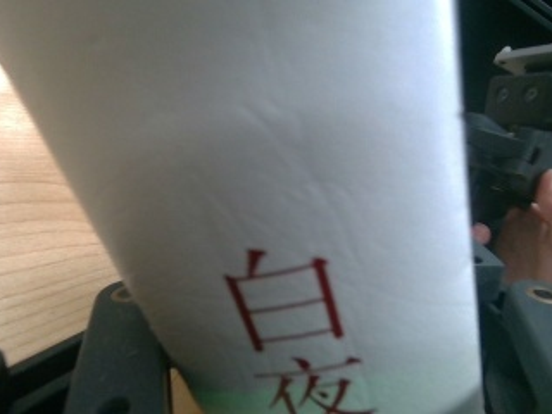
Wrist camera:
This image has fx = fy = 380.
**From this vantage point, how far off is pixel 533,66? Measure in metres. Roughly is fine.**
Looks like 0.22 meters.

**Tell me the distance between pixel 533,66 and pixel 6,294. Measure in metres. Roughly is fine.**
About 0.30 meters apart.

**Say the depth of pixel 121,373. Measure in metres. Roughly is fine.**
0.06 meters.

**Need depth of pixel 202,382 from the camera. Measure in metres. Roughly is fine.**
Around 0.07 meters.

